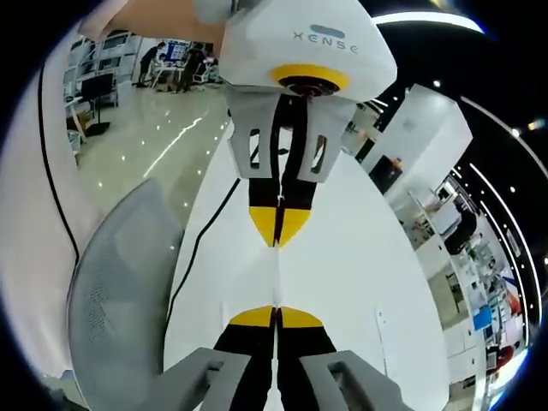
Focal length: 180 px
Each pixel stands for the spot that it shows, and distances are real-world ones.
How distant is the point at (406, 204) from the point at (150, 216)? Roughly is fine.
~3.3 m
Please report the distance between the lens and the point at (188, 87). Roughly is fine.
~3.8 m
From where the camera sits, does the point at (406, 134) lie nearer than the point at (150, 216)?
no
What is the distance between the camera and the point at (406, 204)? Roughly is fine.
~2.5 m
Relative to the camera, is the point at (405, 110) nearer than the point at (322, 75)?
no
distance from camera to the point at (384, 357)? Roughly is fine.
~0.4 m
